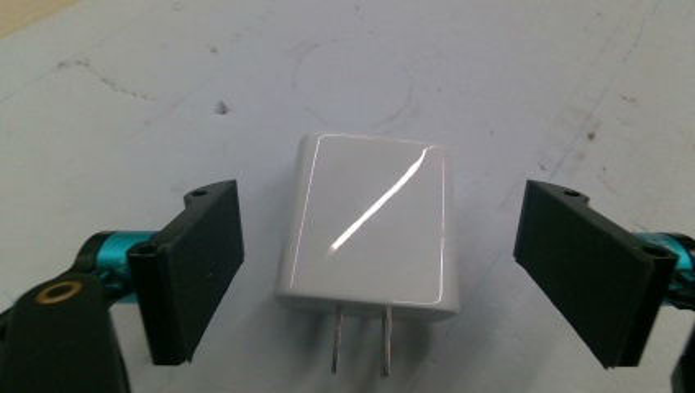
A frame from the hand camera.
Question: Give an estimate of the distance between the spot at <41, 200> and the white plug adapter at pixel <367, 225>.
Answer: 10.9 centimetres

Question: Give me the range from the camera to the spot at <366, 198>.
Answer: 9.7 centimetres

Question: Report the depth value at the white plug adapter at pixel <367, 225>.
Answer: 9.4 centimetres

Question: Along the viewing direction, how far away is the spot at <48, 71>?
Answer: 14.1 centimetres

